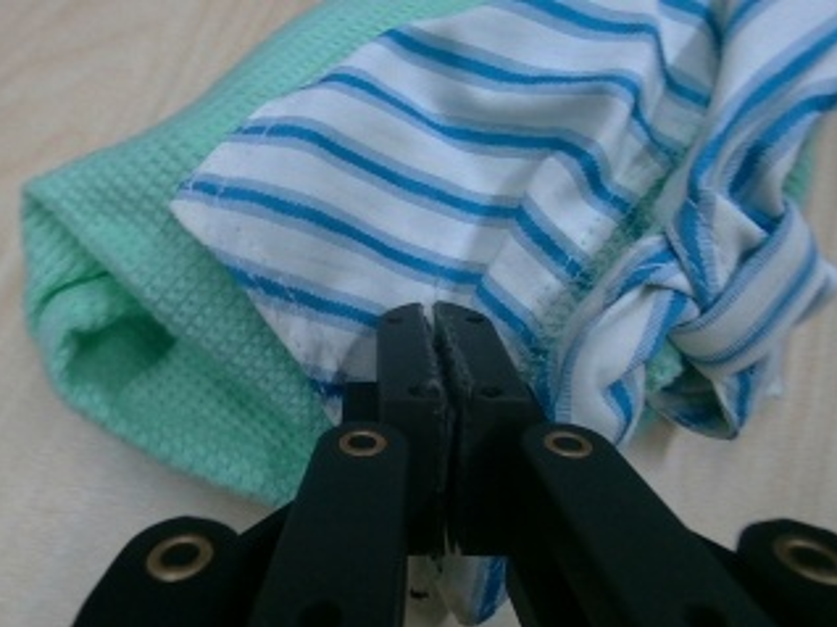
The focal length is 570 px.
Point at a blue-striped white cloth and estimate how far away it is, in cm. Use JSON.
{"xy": [527, 167], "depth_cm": 10.0}
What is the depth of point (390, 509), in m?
0.06
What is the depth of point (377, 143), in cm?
9.6
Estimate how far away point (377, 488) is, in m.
0.06
